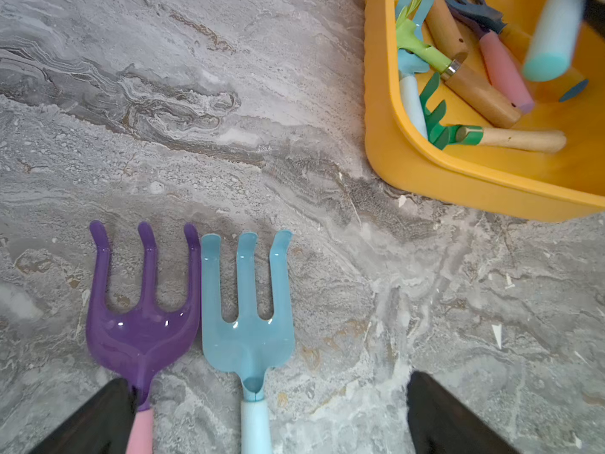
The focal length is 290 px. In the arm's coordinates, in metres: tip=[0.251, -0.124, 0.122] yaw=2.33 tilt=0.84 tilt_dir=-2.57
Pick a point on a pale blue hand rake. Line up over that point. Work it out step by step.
Pale blue hand rake: at (248, 345)
Spot straight below the gripper: (239, 361)
Offset right in the picture ≈ 0.006 m
Offset up in the picture ≈ 0.009 m
Picture right, in the arm's axes = (cos(yaw), sin(yaw)) = (cos(2.33), sin(2.33)) = (-0.688, 0.725)
Picture up, in the arm's axes = (-sin(yaw), cos(yaw)) = (-0.725, -0.688)
Move = offset right × picture right + offset up × picture up = 0.006 × (-0.688, 0.725) + 0.009 × (-0.725, -0.688) = (-0.011, -0.002) m
New position = tip + move = (0.251, -0.124) + (-0.011, -0.002) = (0.240, -0.126) m
Distance to move = √((-0.011)² + (-0.002)²) = 0.011 m
Already lined up (within 0.02 m)? 0.011 < 0.02, so yes
